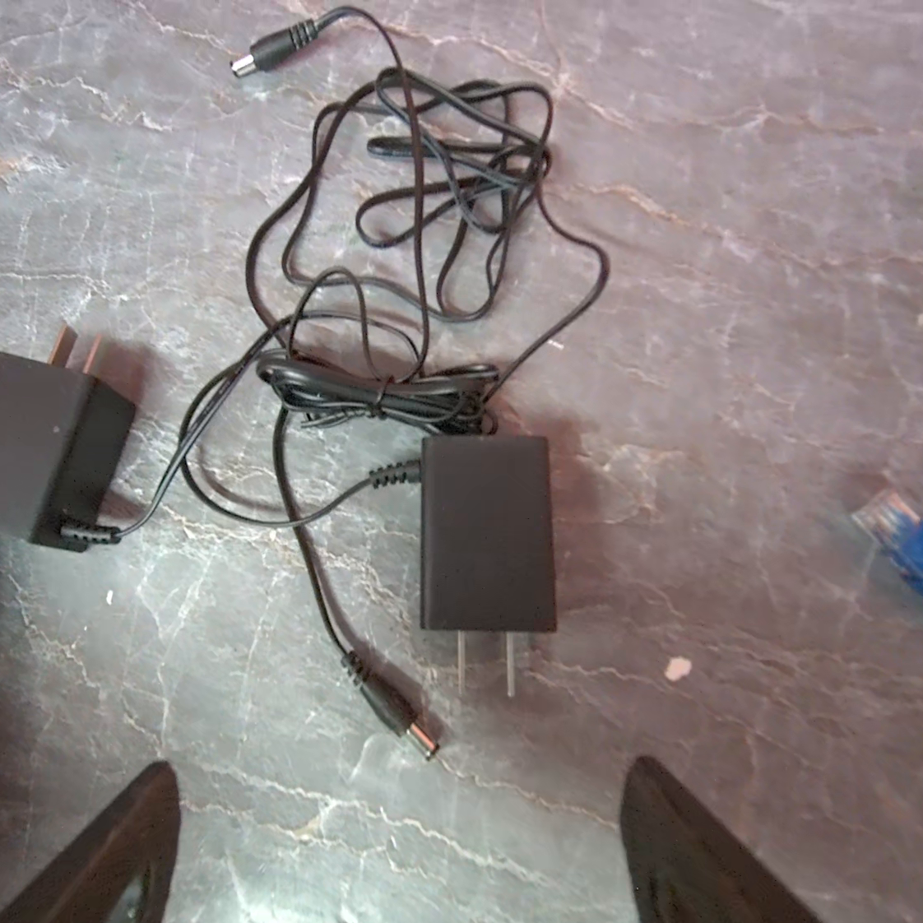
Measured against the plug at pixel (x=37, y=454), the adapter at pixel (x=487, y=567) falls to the right in the image.
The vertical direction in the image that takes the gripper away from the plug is down.
